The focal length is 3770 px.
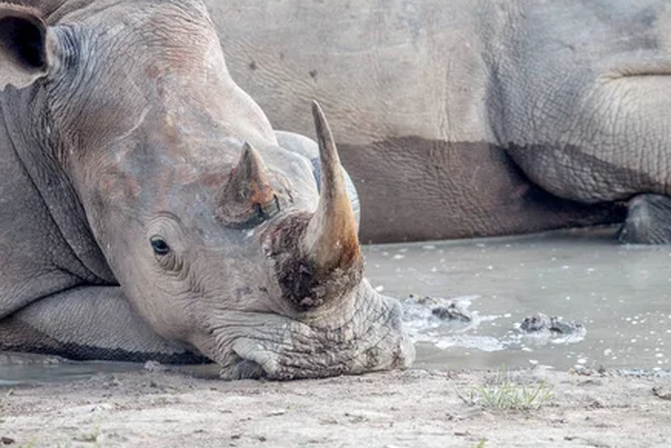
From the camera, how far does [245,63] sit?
1819cm

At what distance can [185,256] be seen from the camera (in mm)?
11943

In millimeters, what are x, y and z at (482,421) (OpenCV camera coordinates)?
(383, 514, 9836)

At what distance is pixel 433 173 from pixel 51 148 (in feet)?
18.8

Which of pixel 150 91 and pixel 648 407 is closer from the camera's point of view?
pixel 648 407

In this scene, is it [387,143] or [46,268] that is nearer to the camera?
[46,268]

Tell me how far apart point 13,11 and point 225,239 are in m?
1.32

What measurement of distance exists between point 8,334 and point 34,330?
184 millimetres

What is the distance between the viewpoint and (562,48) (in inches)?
749

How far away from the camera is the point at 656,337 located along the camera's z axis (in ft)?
44.7

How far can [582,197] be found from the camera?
62.8 feet

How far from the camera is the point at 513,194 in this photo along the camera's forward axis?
760 inches

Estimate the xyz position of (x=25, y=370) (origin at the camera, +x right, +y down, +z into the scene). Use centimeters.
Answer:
(-107, 50, 1300)

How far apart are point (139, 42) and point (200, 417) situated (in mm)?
3286

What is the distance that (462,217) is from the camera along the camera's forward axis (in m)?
19.2

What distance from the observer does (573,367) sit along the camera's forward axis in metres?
12.5

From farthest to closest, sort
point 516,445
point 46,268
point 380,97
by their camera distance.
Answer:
1. point 380,97
2. point 46,268
3. point 516,445

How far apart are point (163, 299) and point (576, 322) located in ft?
7.97

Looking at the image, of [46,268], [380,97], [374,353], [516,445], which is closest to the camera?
[516,445]

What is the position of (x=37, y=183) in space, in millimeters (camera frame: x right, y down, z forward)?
(-1091, -147, 13795)

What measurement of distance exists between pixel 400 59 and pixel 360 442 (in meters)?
9.73

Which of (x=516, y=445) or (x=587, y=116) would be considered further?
(x=587, y=116)

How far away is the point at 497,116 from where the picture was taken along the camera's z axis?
19.1 metres
